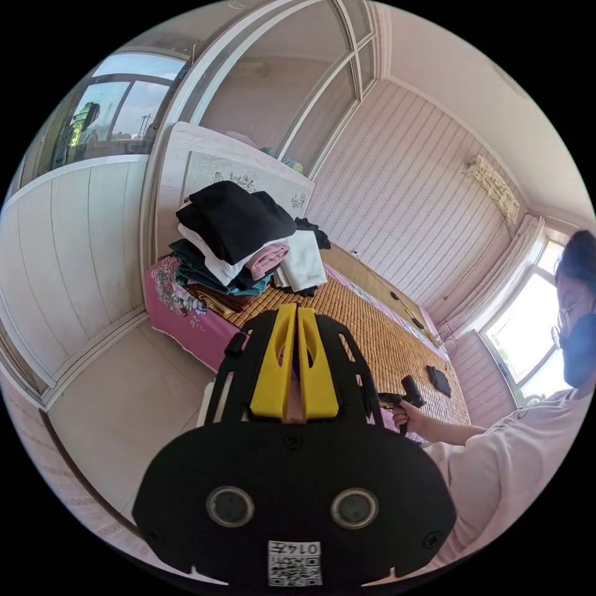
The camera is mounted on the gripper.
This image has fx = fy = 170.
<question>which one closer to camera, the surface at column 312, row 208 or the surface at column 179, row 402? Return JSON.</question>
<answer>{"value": "surface at column 179, row 402"}</answer>
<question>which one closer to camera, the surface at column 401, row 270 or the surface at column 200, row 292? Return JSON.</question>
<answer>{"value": "surface at column 200, row 292"}</answer>
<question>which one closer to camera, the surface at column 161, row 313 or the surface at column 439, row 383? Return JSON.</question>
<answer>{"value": "surface at column 161, row 313"}</answer>
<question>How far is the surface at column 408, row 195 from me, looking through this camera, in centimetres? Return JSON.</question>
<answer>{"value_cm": 170.1}</answer>
